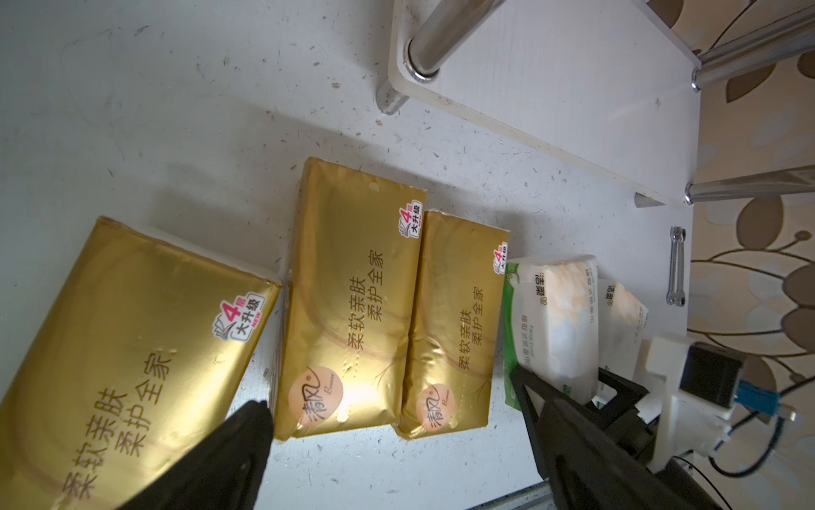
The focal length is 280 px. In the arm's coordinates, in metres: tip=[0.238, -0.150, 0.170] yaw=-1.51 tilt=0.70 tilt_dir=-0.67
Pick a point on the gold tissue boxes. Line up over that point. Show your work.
Gold tissue boxes: at (352, 300)
Where the gripper would land: (337, 350)
Gap right in the picture ≈ 0.010 m
Gap up in the picture ≈ 0.027 m
Picture right, in the arm's axes = (cos(yaw), sin(yaw)) = (cos(-1.51), sin(-1.51)) = (0.061, -0.998)
Picture up, in the arm's axes = (-sin(yaw), cos(yaw)) = (0.998, 0.061)
Move = gap right × picture right + gap up × picture up = 0.010 × (0.061, -0.998) + 0.027 × (0.998, 0.061) = (0.028, -0.008) m
Goal = tip + move = (0.238, -0.150) + (0.028, -0.008) = (0.266, -0.158) m
Distance to move = √(0.028² + (-0.008)²) = 0.029 m
Lined up to begin with (within 0.02 m)? 0.029 ≥ 0.02, so no
